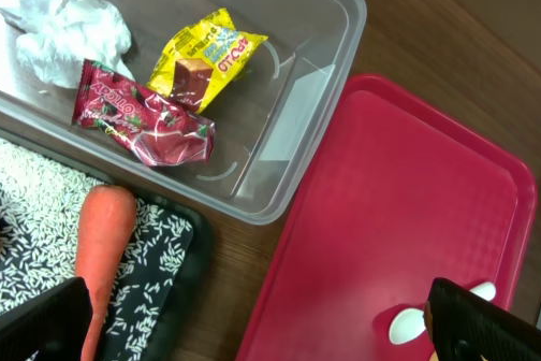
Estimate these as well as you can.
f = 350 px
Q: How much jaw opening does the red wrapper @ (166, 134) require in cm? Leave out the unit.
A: 4.8
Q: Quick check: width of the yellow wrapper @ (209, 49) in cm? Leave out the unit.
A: 5.4
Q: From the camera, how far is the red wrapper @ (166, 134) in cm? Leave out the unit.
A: 26.1
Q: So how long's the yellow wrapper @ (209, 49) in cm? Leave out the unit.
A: 8.3
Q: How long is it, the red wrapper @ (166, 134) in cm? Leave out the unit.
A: 10.5
